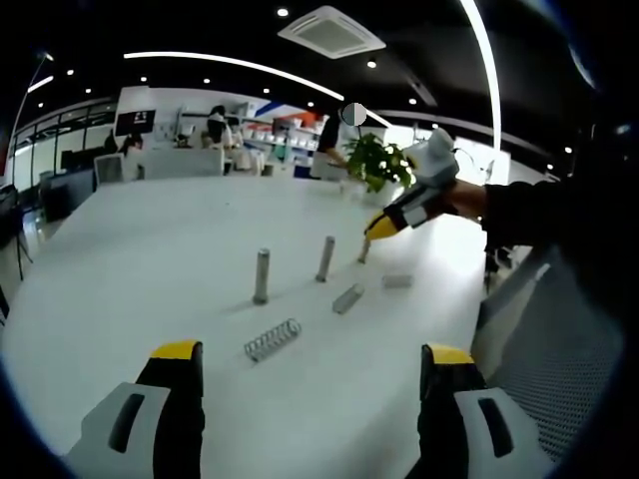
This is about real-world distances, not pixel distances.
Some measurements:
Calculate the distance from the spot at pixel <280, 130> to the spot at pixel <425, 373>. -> 4.812m
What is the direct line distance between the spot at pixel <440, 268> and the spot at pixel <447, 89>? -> 4.040m
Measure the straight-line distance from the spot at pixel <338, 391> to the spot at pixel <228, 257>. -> 0.228m
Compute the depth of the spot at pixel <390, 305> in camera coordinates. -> 0.250m
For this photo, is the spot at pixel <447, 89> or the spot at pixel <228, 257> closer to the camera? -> The spot at pixel <228, 257>
